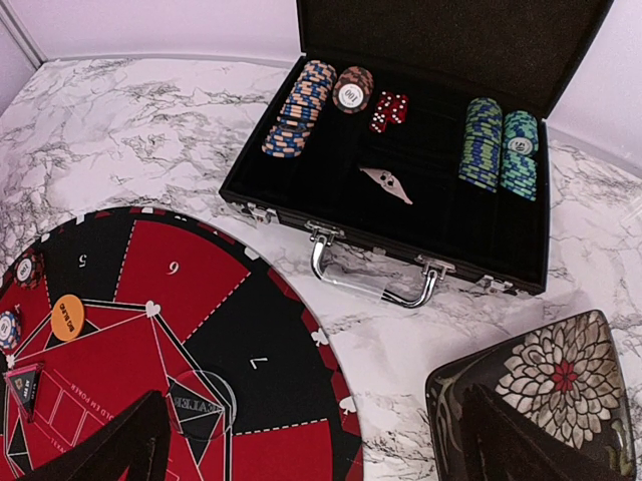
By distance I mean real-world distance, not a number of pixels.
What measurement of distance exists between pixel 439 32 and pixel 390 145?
13.3 centimetres

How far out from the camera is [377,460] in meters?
0.230

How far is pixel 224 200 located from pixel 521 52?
0.340 m

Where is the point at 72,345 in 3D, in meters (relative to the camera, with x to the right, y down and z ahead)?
(-0.239, 0.107, 0.277)

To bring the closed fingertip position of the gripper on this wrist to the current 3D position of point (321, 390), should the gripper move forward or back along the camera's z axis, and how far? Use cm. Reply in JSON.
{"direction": "forward", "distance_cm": 16.1}

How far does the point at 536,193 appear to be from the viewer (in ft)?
0.943

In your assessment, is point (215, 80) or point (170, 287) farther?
point (215, 80)

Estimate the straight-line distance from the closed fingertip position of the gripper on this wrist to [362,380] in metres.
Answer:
0.180

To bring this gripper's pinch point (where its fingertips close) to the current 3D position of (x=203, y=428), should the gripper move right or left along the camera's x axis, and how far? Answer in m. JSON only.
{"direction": "left", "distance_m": 0.090}

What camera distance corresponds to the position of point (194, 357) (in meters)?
0.271

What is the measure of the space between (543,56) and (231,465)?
473mm

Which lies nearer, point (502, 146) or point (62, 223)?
point (502, 146)

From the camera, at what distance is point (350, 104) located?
0.351m

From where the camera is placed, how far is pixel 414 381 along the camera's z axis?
10.03 inches

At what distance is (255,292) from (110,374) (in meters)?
0.160

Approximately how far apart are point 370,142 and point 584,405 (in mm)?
331

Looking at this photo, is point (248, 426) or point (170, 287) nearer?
point (248, 426)

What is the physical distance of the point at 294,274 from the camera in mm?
299

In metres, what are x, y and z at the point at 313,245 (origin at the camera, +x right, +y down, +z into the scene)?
(0.001, 0.006, 0.309)

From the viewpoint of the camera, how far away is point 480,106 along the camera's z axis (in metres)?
0.314

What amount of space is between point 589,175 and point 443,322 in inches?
10.80

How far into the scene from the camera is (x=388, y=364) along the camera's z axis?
26.2 centimetres

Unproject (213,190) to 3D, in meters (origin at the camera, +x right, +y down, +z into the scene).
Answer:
(-0.101, -0.048, 0.340)

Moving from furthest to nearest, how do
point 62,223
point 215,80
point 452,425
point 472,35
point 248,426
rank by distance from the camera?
point 215,80 > point 62,223 > point 472,35 > point 248,426 > point 452,425

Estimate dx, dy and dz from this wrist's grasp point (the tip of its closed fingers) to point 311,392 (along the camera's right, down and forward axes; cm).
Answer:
(-0.2, 7.0, 16.1)

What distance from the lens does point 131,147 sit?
1.235 feet

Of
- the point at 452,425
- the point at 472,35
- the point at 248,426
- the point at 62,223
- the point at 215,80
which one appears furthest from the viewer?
the point at 215,80
